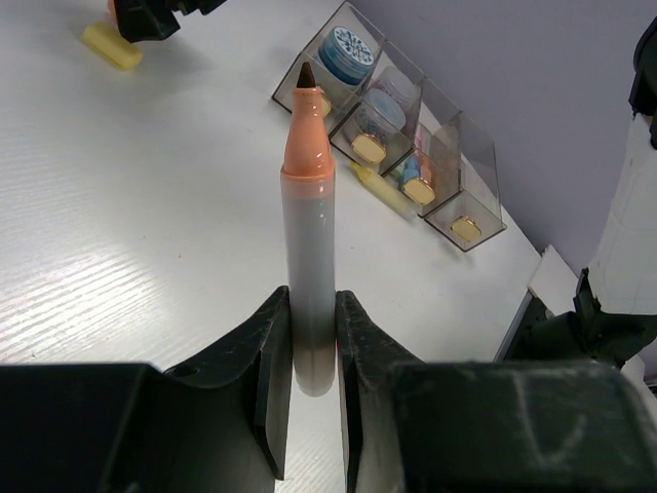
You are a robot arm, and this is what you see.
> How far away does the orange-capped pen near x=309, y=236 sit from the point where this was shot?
Somewhere near 4.3 inches.
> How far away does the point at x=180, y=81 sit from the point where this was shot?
Somewhere near 14.6 inches.
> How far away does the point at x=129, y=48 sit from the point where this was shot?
Somewhere near 12.9 inches.
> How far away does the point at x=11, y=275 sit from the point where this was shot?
Somewhere near 8.6 inches.
